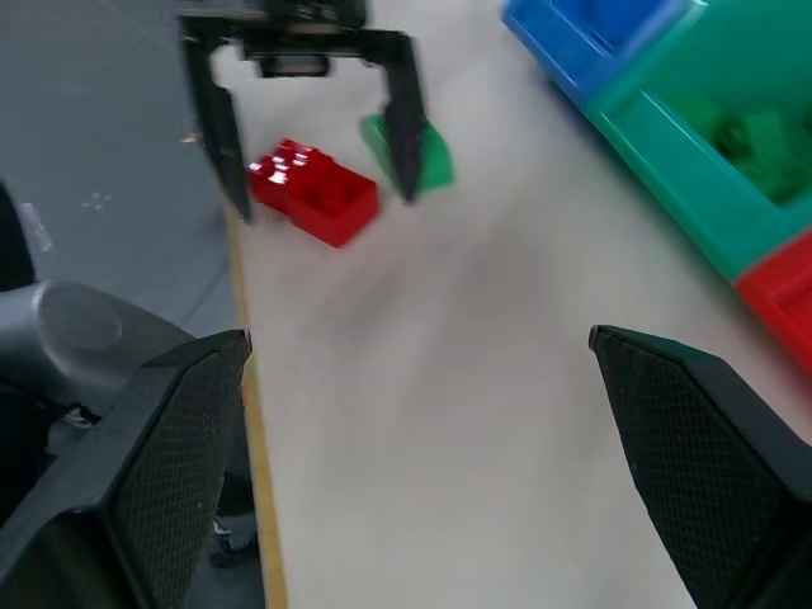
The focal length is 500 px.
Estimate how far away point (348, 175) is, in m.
0.23
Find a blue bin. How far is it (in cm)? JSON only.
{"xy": [571, 43], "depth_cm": 26.3}
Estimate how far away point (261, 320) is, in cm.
20.9
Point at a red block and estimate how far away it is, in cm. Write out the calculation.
Position in the image: (314, 193)
Endpoints: (259, 160), (369, 223)
Size in pixels = √((369 − 259)² + (223 − 160)²) = 127 px
Actual size ≈ 6.2 cm
Distance = focal length × actual size ÷ size in pixels = 500 × 6.2 ÷ 127 = 24.4 cm
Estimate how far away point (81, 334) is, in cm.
32.1
